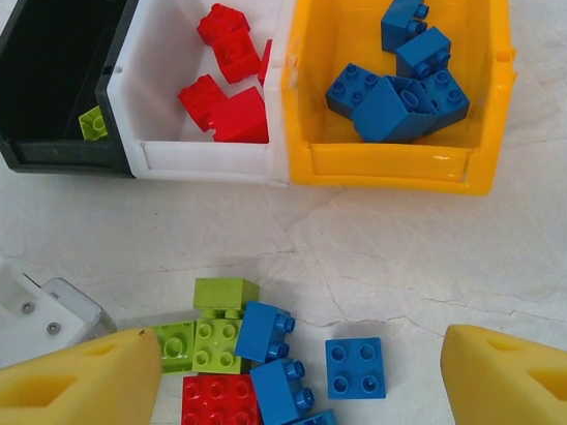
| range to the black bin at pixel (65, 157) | 31.2 cm |
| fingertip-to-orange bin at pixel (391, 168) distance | 16.8 cm |
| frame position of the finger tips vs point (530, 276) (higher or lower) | lower |
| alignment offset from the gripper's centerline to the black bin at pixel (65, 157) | 17.9 cm left and 4.0 cm down |
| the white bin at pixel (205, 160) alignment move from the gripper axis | 6.2 cm left and 2.9 cm down |
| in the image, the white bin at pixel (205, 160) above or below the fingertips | above |
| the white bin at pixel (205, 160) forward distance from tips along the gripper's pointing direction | 18.9 cm |
